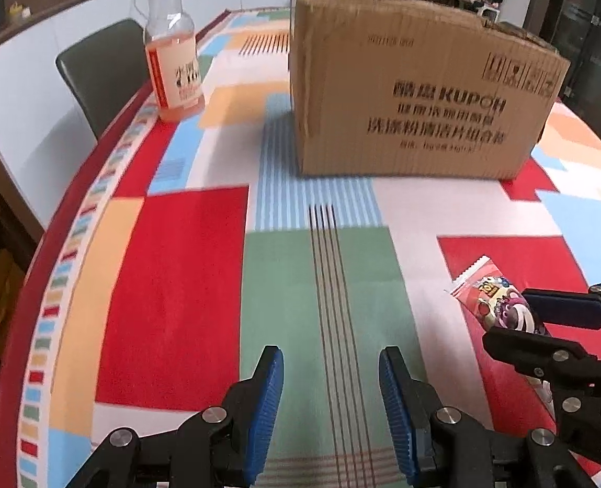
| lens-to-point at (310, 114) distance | 22 centimetres |
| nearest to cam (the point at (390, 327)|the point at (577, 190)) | The point at (390, 327) |
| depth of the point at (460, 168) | 27 centimetres |
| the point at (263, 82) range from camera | 43 centimetres |
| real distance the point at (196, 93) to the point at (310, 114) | 21 centimetres |
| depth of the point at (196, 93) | 36 centimetres |
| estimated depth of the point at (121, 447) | 6 centimetres |
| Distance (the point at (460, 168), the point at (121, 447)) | 31 centimetres |
